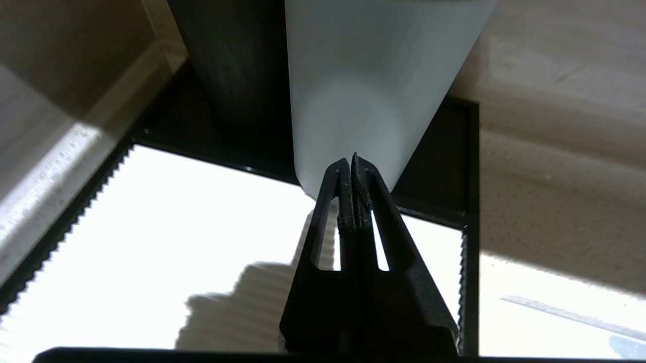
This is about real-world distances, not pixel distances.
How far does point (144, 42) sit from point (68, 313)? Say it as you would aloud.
twenty-two centimetres

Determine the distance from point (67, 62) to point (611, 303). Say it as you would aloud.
forty-one centimetres

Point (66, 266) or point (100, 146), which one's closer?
point (66, 266)

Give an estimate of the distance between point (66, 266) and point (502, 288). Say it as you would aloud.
twenty-six centimetres

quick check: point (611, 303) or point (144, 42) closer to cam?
point (611, 303)

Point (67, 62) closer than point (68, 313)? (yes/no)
no

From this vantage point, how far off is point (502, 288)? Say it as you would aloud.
twenty-three centimetres

